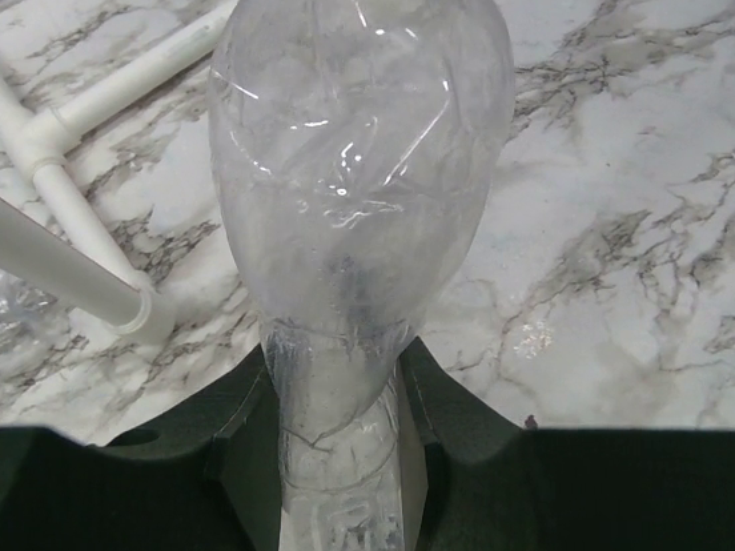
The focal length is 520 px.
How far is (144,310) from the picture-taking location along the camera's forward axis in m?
0.318

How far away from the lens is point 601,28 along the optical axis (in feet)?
1.379

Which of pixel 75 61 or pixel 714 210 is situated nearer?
pixel 714 210

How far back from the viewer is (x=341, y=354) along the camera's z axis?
0.346ft

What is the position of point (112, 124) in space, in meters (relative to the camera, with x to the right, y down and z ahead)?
(-0.213, -0.126, 0.432)

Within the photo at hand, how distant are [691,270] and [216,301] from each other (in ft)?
1.067

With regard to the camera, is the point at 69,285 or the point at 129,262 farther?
the point at 129,262

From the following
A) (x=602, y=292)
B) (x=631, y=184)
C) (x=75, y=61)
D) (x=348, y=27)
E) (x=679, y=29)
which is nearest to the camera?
(x=348, y=27)

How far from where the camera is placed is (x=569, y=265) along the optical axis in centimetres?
35.4

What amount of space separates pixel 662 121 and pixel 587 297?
15.5 cm

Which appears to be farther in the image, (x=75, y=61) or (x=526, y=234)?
(x=75, y=61)

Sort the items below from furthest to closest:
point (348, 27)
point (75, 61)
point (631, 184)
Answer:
1. point (75, 61)
2. point (631, 184)
3. point (348, 27)

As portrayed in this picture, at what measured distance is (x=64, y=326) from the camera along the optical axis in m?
0.373

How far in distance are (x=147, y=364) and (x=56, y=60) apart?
30.4 cm

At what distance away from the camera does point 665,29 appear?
16.30 inches

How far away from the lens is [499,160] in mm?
387

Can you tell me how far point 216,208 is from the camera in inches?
15.54

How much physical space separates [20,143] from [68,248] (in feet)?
0.666

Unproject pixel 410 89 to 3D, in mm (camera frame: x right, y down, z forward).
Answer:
(8, -35, 97)

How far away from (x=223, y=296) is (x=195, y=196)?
8.7 cm

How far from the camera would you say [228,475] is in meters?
0.051

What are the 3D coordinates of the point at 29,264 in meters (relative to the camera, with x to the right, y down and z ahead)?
(-0.149, -0.005, 0.228)

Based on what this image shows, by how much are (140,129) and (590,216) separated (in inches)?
14.11
